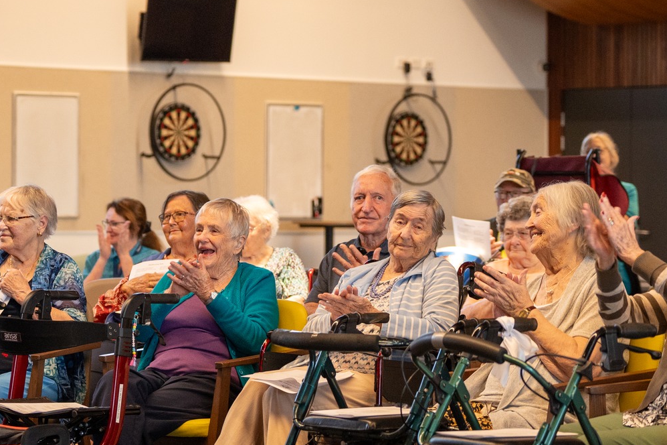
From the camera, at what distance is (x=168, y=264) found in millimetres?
5496

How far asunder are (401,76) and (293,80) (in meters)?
1.11

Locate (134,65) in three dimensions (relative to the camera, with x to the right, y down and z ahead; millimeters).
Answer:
(-1609, -1272, 12230)

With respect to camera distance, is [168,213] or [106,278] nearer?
[168,213]

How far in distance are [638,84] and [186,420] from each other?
9.83 meters

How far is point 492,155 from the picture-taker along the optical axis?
46.3 feet

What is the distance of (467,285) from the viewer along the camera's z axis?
502cm

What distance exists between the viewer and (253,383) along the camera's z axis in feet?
15.1

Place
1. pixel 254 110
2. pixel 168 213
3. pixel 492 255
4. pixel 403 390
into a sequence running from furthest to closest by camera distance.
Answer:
pixel 254 110, pixel 492 255, pixel 168 213, pixel 403 390

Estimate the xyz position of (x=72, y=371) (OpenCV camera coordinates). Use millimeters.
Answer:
(-905, 517, 5220)

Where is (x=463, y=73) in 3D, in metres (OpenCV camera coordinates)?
(1.18, -1.35, 13.91)

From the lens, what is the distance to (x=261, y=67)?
12.8 metres

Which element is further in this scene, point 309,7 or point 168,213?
point 309,7

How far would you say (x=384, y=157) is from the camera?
1347 centimetres

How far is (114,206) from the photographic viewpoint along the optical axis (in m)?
8.05

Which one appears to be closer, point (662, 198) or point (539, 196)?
point (539, 196)

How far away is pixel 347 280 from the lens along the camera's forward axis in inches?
198

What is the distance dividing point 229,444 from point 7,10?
7809 millimetres

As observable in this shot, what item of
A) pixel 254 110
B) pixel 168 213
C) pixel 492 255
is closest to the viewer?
pixel 168 213

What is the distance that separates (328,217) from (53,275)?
25.9 ft

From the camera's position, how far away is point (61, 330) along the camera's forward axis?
15.5ft

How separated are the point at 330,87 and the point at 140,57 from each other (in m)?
1.80

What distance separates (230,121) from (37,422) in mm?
8222
